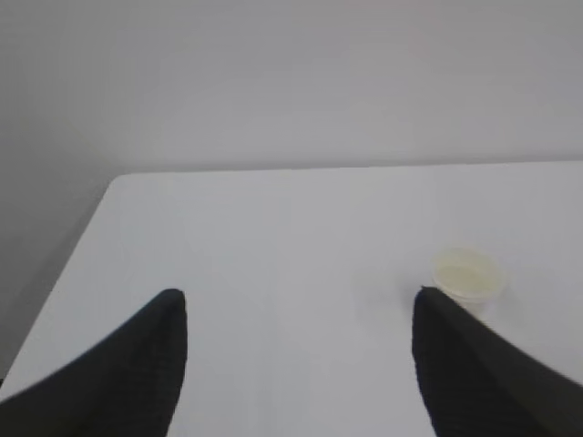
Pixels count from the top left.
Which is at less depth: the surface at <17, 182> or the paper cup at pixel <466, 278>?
the paper cup at pixel <466, 278>

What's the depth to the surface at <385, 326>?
499 mm

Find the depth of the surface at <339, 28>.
624 mm

